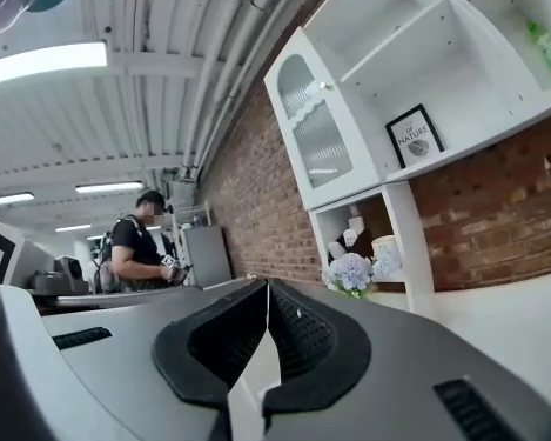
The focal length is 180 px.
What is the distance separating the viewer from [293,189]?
1158 mm

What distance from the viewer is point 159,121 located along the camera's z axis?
1.815 meters

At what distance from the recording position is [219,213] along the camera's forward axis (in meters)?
2.632

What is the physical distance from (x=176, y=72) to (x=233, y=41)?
557 mm

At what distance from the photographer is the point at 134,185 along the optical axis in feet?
8.385

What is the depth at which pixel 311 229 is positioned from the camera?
108.9cm

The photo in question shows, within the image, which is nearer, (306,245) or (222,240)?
(306,245)

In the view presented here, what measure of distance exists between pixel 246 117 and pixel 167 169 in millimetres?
2466

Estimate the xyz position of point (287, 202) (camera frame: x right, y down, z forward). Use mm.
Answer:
(83, -122, 1239)

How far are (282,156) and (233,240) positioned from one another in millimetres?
1484

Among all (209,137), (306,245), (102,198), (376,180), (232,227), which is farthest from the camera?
(102,198)

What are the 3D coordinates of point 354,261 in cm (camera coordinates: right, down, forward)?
(18.5, 10.0, 40.7)

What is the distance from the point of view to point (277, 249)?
1458 mm

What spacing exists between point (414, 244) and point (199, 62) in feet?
6.462

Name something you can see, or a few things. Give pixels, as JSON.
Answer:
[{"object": "strip light", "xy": [42, 64]}, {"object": "person", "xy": [138, 246]}, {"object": "ribbed ceiling", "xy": [118, 5]}]

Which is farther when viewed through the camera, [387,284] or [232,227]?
[232,227]

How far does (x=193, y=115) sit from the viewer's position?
4.813ft

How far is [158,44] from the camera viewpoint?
868 millimetres
